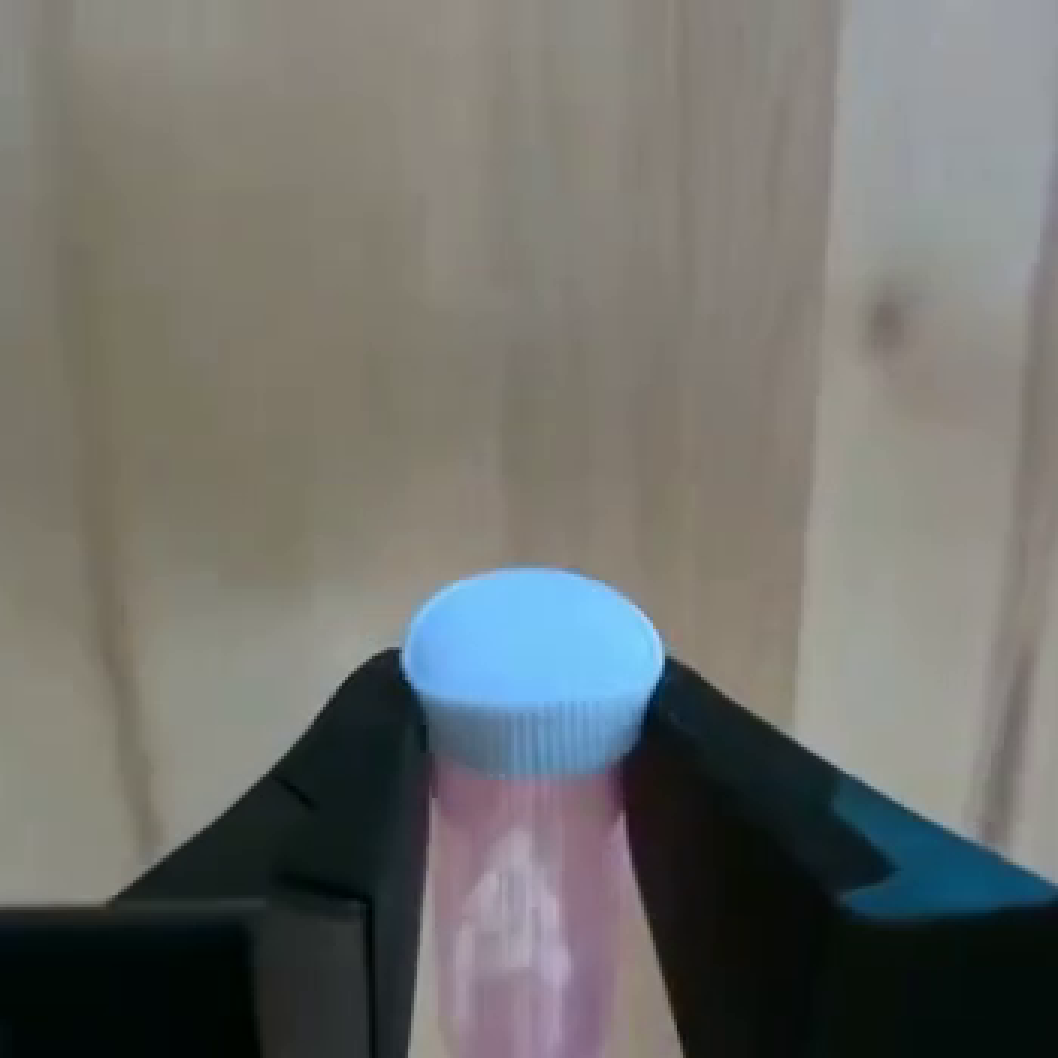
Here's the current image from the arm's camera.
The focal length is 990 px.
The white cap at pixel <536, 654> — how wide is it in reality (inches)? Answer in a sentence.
The physical width of the white cap at pixel <536, 654> comes out to 1.0 in.
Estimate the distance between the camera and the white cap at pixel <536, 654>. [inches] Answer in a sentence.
The white cap at pixel <536, 654> is at a depth of 3.8 in.
